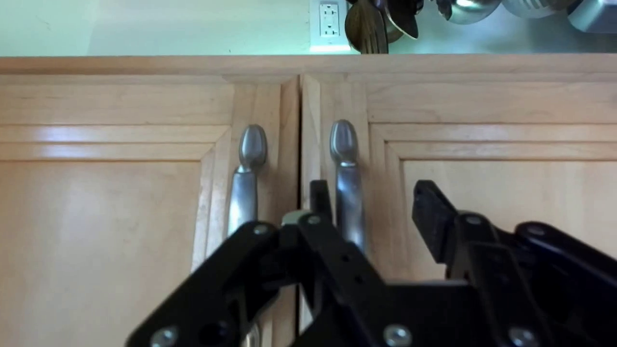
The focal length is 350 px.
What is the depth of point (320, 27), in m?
0.62
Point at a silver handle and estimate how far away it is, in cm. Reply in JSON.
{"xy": [343, 139], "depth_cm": 20.0}
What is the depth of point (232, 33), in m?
0.63
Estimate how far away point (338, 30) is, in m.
0.62
